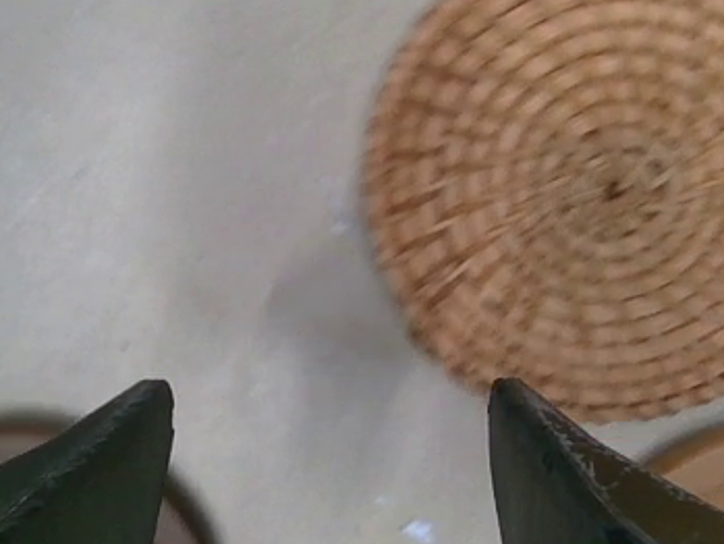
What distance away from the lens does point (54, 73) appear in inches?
6.66

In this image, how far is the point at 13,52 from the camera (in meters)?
0.168

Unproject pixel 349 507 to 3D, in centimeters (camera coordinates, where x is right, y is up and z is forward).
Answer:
(-0.3, -5.7, 19.6)

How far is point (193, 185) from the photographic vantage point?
0.175 metres

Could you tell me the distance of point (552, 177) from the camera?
16.8 centimetres

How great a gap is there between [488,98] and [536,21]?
1.8 centimetres

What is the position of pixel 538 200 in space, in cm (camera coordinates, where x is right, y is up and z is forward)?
(3.7, 1.5, 16.9)

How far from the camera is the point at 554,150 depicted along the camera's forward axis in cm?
16.6

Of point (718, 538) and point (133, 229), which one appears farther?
point (133, 229)

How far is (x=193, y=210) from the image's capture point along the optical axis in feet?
0.578

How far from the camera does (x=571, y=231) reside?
171 mm

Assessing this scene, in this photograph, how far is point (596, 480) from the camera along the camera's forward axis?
0.311ft

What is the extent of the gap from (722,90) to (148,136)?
0.120 m

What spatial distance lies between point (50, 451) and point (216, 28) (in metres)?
0.095

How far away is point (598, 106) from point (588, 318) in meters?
0.046

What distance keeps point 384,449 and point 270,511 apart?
0.033m

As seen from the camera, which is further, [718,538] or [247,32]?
[247,32]

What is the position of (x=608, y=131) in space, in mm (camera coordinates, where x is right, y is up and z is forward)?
(51, 29, 165)

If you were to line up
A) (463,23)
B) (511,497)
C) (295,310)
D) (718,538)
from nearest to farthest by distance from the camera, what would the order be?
1. (718,538)
2. (511,497)
3. (463,23)
4. (295,310)

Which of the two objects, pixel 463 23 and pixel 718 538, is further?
pixel 463 23

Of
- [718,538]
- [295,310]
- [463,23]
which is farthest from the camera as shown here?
[295,310]

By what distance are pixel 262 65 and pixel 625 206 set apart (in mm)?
82

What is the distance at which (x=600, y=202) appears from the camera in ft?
0.555
